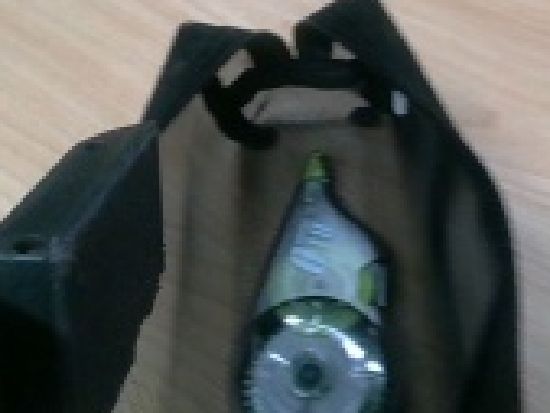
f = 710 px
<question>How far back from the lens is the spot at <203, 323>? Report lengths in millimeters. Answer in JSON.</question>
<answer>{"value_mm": 233}</answer>
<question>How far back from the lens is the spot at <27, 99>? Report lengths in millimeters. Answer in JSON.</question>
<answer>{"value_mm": 299}</answer>
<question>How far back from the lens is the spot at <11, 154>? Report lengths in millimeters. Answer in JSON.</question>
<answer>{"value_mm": 286}</answer>
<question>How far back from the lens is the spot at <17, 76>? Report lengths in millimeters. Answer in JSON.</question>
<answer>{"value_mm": 307}</answer>
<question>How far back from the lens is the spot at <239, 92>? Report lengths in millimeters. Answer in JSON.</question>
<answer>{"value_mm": 244}</answer>
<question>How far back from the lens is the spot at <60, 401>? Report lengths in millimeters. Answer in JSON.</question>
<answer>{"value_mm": 74}</answer>
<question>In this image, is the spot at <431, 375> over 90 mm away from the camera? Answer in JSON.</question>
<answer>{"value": true}</answer>
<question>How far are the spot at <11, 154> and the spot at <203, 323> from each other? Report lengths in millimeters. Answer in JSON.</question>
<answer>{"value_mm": 114}</answer>
